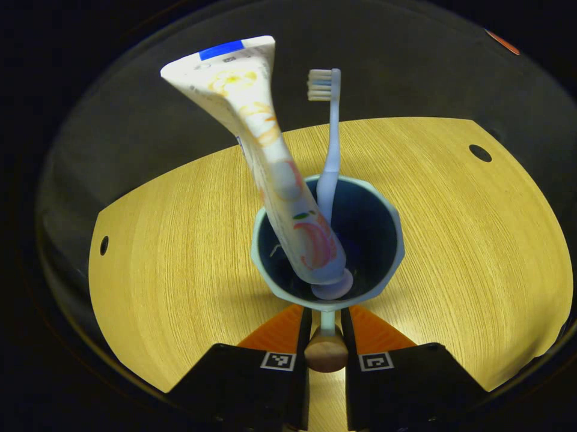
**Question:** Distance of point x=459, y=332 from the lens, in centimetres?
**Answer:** 10.9 cm.

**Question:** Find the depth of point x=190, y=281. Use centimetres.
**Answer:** 22.3 cm.

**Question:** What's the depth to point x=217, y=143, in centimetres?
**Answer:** 32.9 cm.

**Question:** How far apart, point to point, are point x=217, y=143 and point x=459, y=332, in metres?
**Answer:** 0.501 m.

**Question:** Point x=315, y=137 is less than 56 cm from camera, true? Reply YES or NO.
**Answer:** YES.

